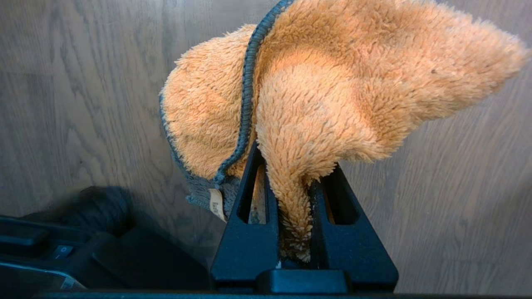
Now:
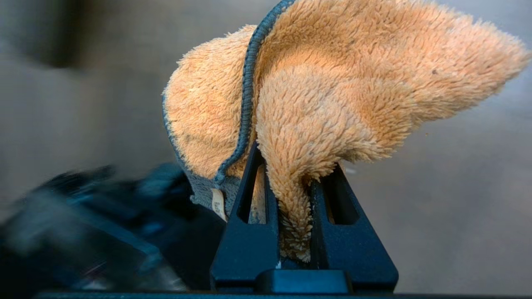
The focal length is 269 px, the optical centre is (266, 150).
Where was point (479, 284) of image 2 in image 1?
[415, 214]
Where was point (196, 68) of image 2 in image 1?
moved
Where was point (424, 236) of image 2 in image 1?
[361, 183]
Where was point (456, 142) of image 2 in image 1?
hidden
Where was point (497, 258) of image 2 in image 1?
[423, 185]
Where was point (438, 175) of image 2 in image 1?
hidden
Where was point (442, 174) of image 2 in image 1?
hidden
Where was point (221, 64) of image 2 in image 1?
moved
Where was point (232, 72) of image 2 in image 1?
moved
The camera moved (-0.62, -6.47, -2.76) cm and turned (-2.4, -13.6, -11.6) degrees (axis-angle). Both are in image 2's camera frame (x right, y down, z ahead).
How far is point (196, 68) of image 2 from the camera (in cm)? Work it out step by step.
In image 1: it moved, so can't triangulate
Estimated depth: about 11.5 cm
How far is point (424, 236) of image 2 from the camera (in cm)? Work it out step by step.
In image 1: (361, 183)
Lens distortion: small
With the camera's turn undone = (361, 183) rotated by (2.4, 13.6, 11.6) degrees = (431, 202)
Shift in y = 202 - 236 = -34 px
Pixels from centre = 202 - 150 = 52 px
Depth = (focal length * move down - pixels from centre * move ahead) / shift = (269 * (-6.47) - 52 * (-2.76)) / (-34) = (-1740.43 - (-143.52)) / (-34) = -1596.91 / (-34) = 47.0 cm
